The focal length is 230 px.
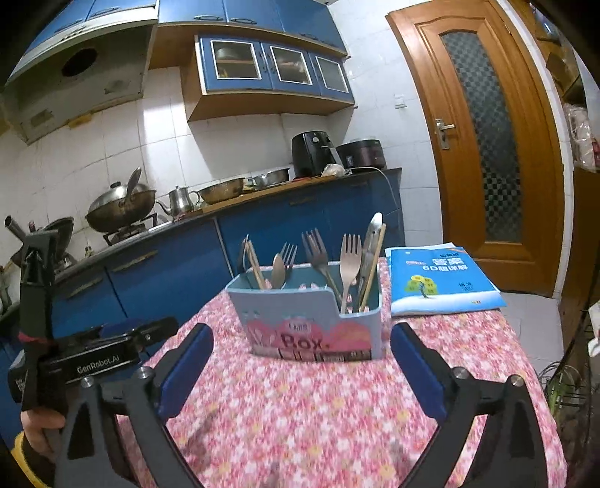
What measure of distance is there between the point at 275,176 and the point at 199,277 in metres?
0.69

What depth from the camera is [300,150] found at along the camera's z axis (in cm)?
118.9

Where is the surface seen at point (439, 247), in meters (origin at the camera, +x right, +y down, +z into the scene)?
(0.352, -0.034, 0.508)

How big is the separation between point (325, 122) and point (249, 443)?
75.60 inches

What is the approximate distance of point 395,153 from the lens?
1.34 meters

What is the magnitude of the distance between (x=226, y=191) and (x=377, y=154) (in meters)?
0.97

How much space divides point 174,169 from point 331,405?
120.2cm

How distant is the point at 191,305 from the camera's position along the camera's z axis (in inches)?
25.96

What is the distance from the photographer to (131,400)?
0.159 ft

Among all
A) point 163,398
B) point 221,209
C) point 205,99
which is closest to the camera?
point 163,398

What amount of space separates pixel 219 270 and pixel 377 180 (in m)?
1.00

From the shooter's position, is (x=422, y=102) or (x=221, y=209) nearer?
(x=221, y=209)

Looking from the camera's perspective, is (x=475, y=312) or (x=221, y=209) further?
(x=221, y=209)

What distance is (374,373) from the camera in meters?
0.23

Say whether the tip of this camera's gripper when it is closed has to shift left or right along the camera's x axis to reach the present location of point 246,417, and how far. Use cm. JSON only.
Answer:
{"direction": "left", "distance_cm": 6.1}

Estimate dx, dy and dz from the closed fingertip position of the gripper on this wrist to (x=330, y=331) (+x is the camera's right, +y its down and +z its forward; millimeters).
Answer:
(32, 43, 121)

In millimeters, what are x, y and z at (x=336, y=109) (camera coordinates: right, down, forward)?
(264, -1123, 1425)

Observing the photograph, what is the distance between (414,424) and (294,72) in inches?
59.20

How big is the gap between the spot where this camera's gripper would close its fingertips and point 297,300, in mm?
115

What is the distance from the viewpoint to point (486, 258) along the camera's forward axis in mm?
1038

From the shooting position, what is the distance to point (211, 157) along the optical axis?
1.10 m

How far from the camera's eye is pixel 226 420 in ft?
0.67

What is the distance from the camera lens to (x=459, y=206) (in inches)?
41.77

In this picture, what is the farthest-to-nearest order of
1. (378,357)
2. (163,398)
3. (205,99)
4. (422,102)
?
1. (422,102)
2. (205,99)
3. (378,357)
4. (163,398)

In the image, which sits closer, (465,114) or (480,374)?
(480,374)

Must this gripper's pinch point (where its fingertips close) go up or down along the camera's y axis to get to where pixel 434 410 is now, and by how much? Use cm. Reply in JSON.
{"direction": "down", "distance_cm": 1.7}

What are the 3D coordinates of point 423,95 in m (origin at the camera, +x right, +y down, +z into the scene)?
(0.717, -0.961, 0.939)
